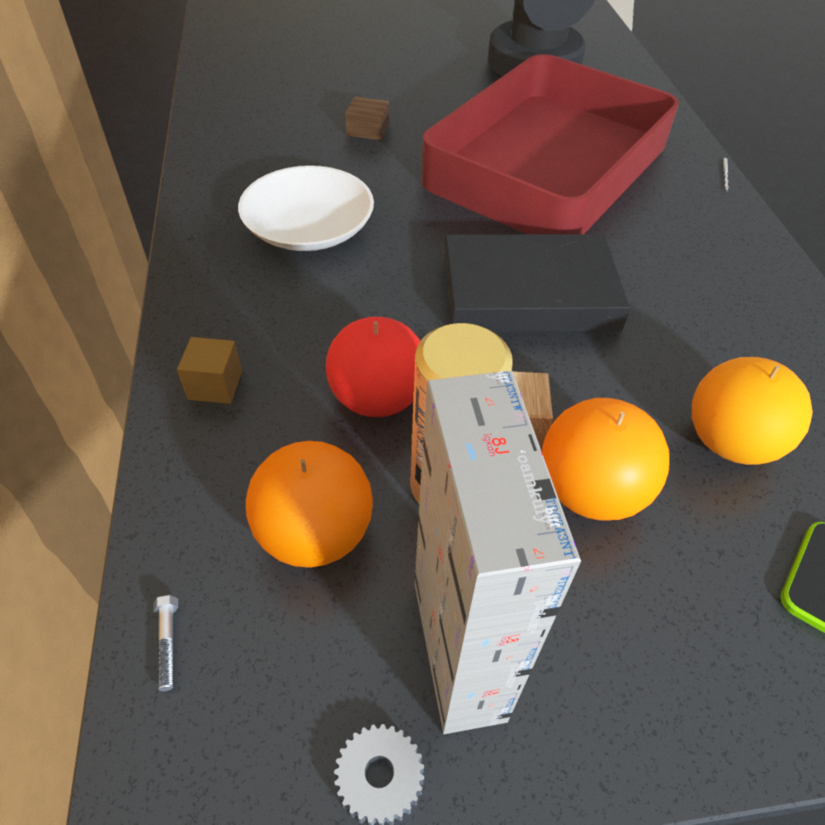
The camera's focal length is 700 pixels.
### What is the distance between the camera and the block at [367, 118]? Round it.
about 75 centimetres

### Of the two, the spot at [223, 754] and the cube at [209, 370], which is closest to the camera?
the spot at [223, 754]

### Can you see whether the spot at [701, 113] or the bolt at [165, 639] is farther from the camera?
the spot at [701, 113]

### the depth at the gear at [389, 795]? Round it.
about 35 centimetres

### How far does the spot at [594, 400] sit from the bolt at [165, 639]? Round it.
about 30 centimetres

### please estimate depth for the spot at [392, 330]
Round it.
about 48 centimetres

